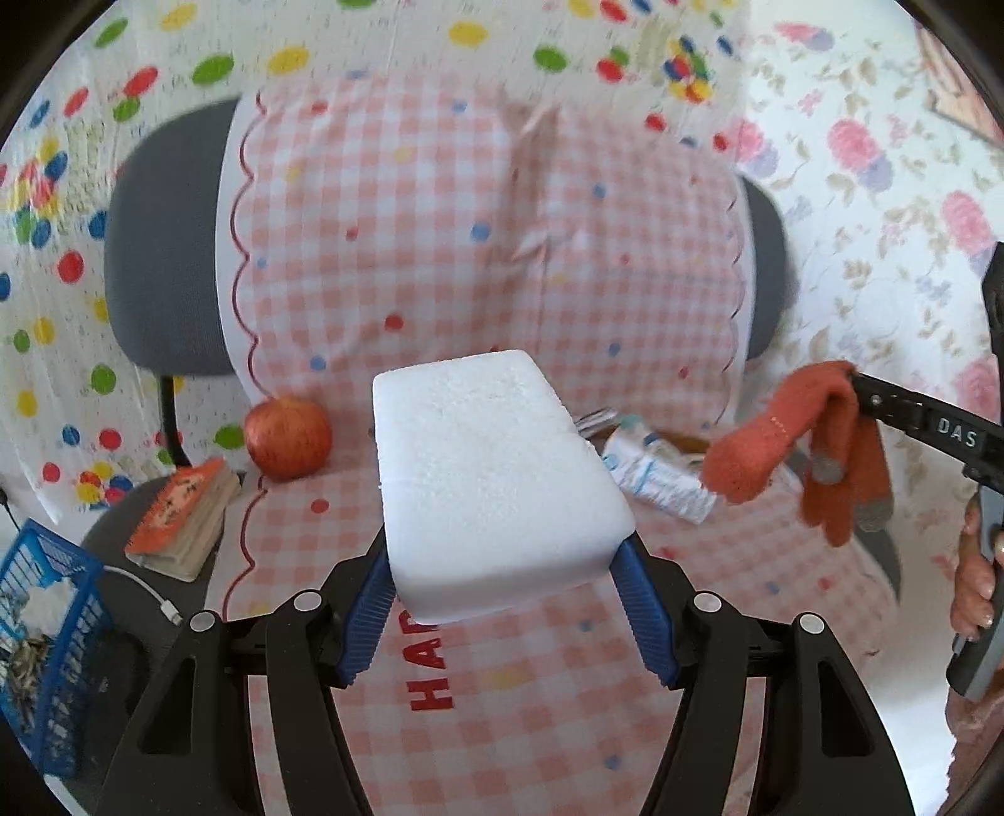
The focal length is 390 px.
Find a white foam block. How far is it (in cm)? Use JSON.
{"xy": [489, 477], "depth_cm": 11.0}
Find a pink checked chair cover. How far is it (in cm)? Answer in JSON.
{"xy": [502, 720], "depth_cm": 15.4}
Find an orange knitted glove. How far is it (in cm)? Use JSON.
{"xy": [785, 446], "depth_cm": 13.2}
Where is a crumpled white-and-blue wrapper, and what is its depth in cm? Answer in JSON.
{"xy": [658, 479], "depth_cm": 30.7}
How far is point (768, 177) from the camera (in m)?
0.507
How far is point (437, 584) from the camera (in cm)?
8.8
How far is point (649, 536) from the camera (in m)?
0.279
